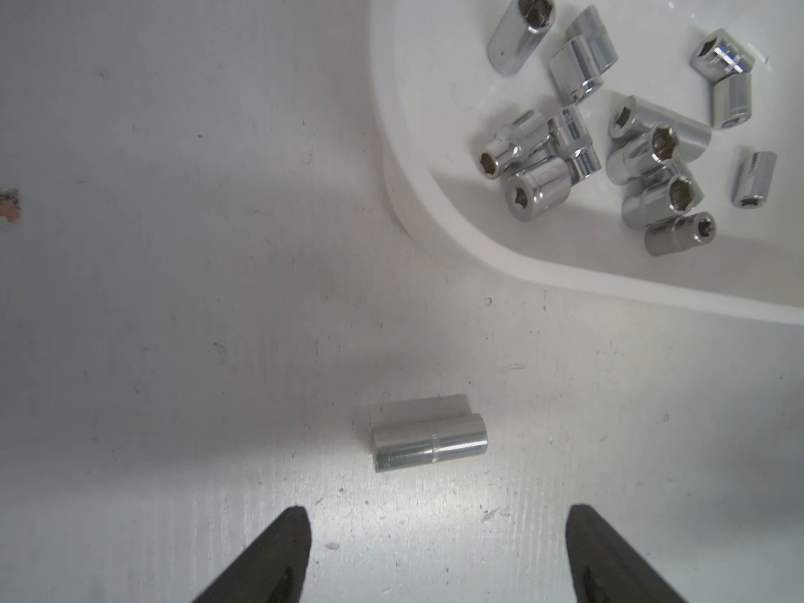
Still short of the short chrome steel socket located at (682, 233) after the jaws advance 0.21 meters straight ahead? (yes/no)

no

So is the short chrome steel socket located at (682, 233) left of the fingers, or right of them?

From the hand's current position, the short chrome steel socket located at (682, 233) is to the right.

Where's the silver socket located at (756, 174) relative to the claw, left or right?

For alignment with the silver socket located at (756, 174), the direction of travel is right.

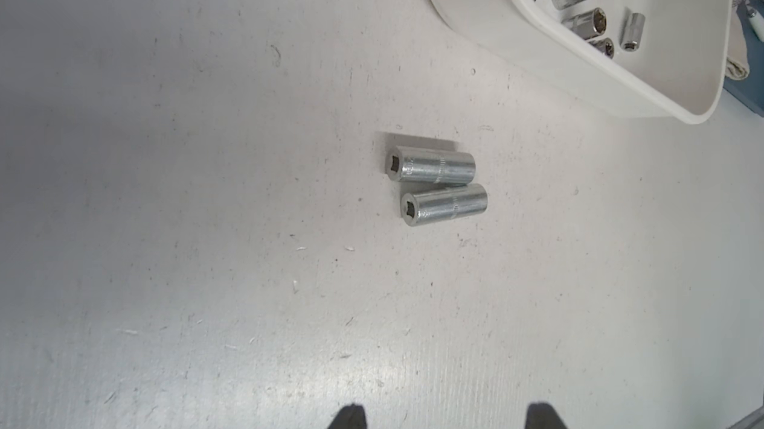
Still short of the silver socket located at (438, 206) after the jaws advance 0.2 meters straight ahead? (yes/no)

no

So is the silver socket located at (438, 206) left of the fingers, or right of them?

From the hand's current position, the silver socket located at (438, 206) is to the right.

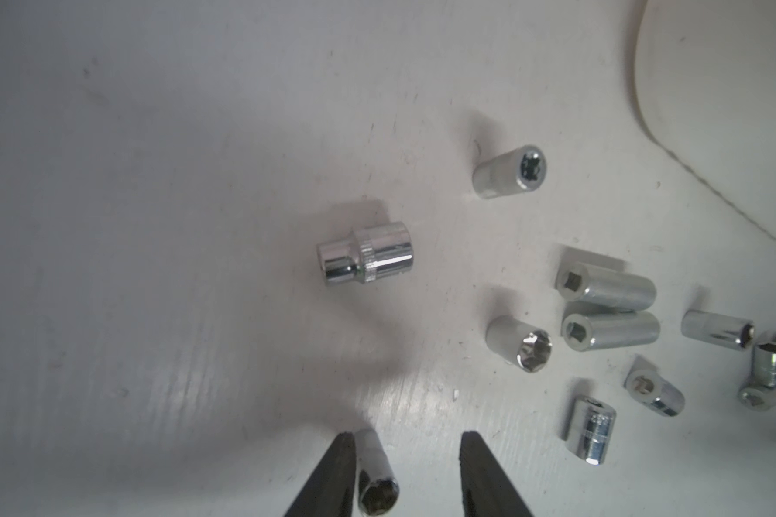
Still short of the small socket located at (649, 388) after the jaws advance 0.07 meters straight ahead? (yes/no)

no

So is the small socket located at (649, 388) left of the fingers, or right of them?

From the hand's current position, the small socket located at (649, 388) is to the right.

